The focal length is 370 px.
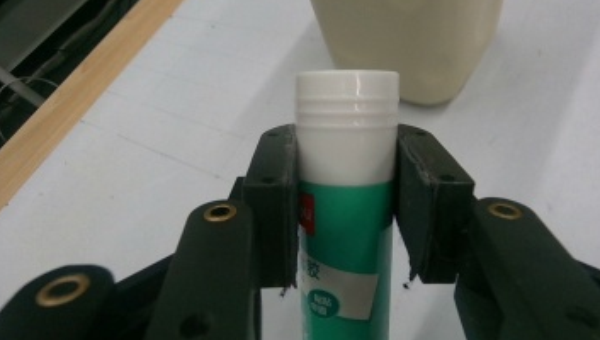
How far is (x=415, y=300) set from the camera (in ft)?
0.509

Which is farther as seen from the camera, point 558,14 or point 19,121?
point 19,121

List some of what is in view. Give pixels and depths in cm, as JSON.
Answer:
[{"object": "cup", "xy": [405, 28], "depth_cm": 15.7}]

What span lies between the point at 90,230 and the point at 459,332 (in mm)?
218

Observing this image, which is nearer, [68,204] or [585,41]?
[585,41]

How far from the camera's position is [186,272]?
0.059 m

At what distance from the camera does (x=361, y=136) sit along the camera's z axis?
0.304 feet

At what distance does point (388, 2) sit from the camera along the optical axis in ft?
0.492

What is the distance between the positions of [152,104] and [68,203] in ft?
0.288

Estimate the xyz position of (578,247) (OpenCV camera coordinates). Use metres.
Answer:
(0.116, 0.032, 0.145)

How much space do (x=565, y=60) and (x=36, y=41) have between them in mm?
1654

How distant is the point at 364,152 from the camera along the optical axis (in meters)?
0.092

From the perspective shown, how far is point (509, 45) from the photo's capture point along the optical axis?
207 mm

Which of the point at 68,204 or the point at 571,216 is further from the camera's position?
the point at 68,204

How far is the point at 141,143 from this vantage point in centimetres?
26.4

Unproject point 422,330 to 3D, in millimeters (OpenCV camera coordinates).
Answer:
(51, 67, 148)

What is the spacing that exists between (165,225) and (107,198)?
5.5 cm

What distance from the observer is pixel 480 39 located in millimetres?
182
